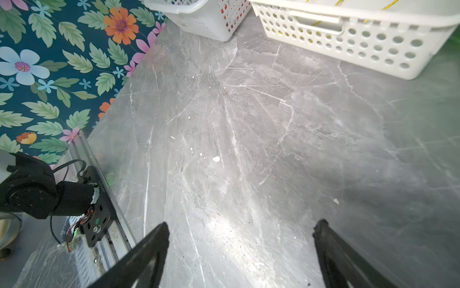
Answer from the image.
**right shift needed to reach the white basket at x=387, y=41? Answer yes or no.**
Yes

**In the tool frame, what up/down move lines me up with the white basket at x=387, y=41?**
Up by 0.099 metres

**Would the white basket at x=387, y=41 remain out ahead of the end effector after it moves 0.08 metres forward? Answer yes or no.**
Yes

